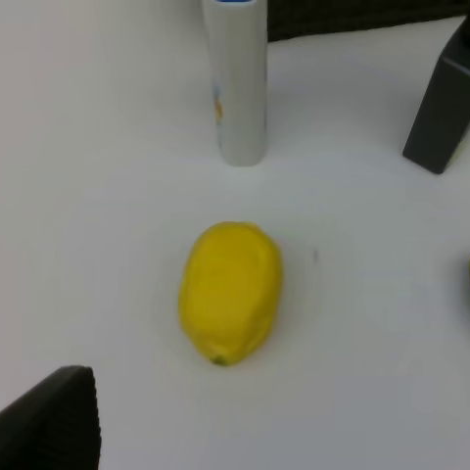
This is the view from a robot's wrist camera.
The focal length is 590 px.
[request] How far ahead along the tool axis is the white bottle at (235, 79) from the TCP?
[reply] 24.5 cm.
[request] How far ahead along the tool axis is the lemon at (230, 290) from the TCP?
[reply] 18.3 cm.
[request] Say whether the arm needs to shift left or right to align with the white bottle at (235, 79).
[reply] Left.
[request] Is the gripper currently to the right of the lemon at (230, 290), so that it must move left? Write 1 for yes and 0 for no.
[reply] 1
